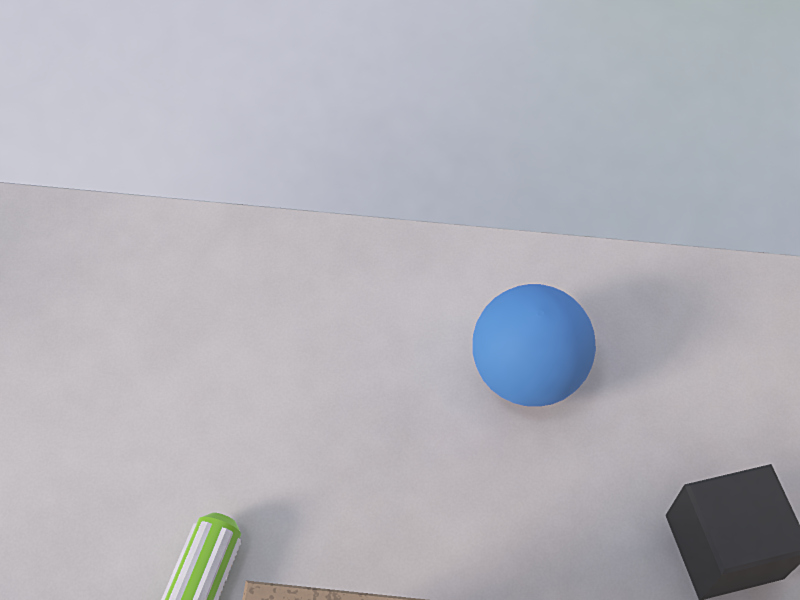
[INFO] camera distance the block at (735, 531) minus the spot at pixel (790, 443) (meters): -0.048
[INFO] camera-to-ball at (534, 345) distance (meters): 0.341
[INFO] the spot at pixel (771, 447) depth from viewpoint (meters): 0.365
